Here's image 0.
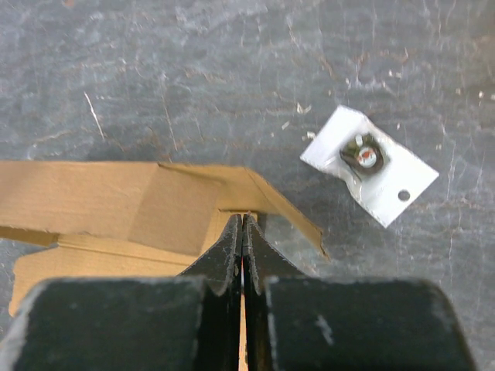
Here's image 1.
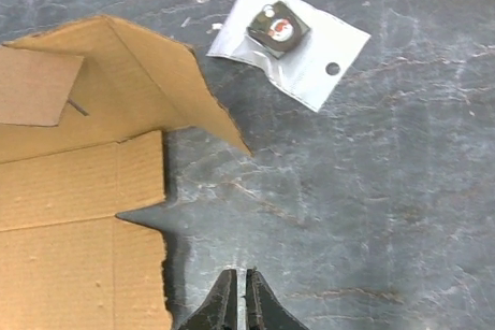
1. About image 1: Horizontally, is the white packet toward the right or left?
right
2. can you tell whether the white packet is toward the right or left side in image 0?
right
